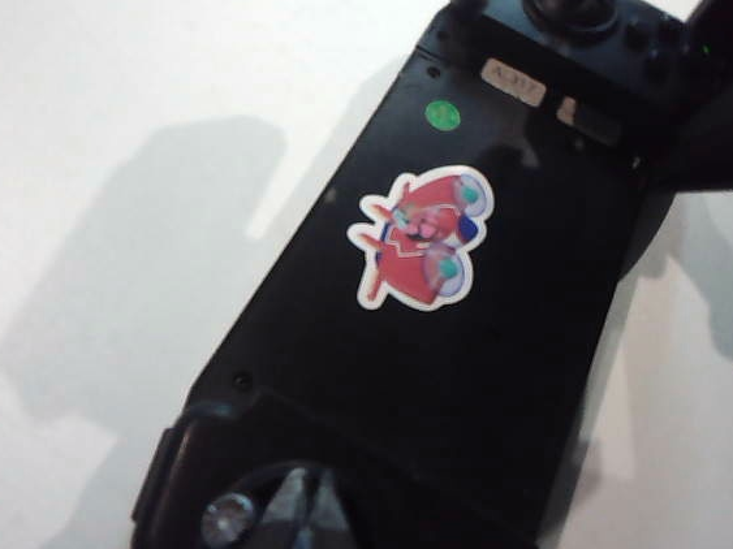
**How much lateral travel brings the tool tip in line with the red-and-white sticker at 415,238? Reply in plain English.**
Measured sideways from the fingers, the position of the red-and-white sticker at 415,238 is 0.8 in right.

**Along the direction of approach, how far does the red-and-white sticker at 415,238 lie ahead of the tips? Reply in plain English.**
The gripper's remaining advance to be level with the red-and-white sticker at 415,238 is 2.7 in.

